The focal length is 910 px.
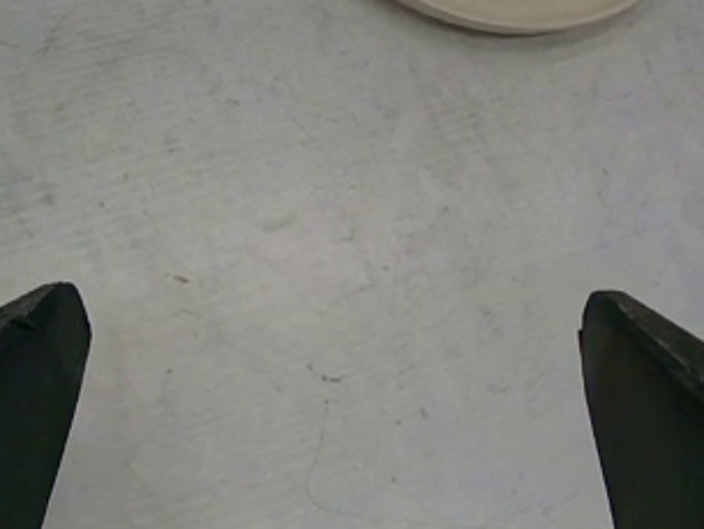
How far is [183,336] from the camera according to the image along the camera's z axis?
283 mm

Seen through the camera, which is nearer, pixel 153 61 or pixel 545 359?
pixel 153 61

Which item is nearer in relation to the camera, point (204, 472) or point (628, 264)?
point (204, 472)

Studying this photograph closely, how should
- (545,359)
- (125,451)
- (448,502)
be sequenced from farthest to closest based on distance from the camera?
(545,359) > (448,502) > (125,451)

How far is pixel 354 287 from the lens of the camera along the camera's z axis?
0.30 m

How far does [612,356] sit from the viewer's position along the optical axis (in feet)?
0.43

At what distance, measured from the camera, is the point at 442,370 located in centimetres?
30.8

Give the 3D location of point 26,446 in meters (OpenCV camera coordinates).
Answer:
(-0.045, 0.025, 0.128)

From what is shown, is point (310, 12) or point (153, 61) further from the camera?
point (310, 12)

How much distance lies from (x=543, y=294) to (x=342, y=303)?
7.6cm

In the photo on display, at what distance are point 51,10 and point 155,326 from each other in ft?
0.36

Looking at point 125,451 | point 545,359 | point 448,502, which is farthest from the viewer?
point 545,359

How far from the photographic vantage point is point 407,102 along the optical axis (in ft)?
1.08

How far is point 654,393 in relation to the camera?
0.369 ft

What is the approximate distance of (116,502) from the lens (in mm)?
267

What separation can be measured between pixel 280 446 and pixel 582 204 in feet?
0.48

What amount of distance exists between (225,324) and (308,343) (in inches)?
1.08

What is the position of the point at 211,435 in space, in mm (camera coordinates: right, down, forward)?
(-43, 51, 279)

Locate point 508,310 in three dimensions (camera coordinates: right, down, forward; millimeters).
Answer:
(55, 16, 321)

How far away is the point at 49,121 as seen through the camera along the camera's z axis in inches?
11.24

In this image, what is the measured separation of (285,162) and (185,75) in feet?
0.15

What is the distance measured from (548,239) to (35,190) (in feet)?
0.59

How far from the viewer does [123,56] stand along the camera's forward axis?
11.73 inches
